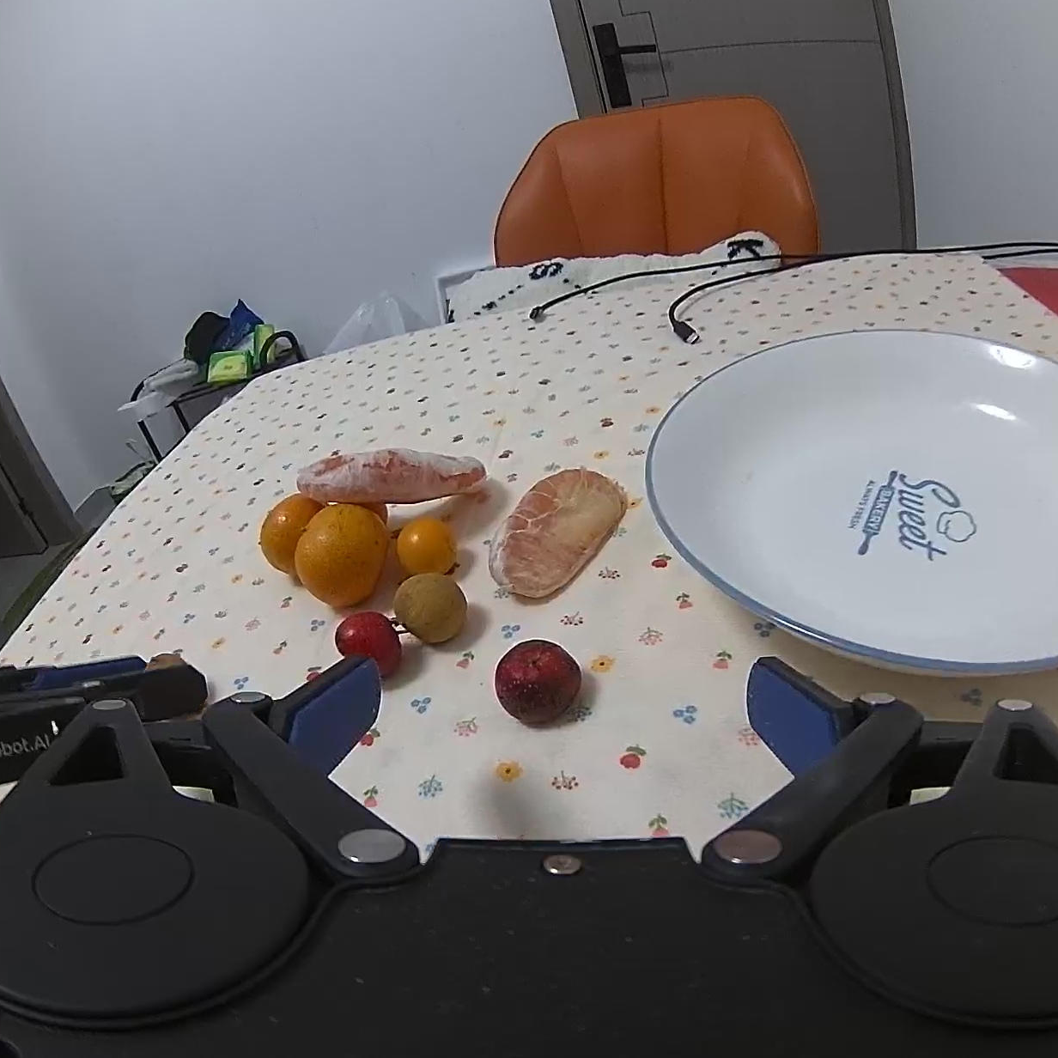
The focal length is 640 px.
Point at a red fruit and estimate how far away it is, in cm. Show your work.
Position in the image: (538, 681)
Edges: (507, 712), (568, 652)
Apparent size = √((568 - 507)² + (712 - 652)²) = 86 px
True size ≈ 2.6 cm
Distance = focal length · true size / apparent size = 640 · 2.6 / 86 = 19.3 cm
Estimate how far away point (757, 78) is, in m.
1.32
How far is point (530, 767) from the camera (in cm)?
17.8
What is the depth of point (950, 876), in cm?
4.6
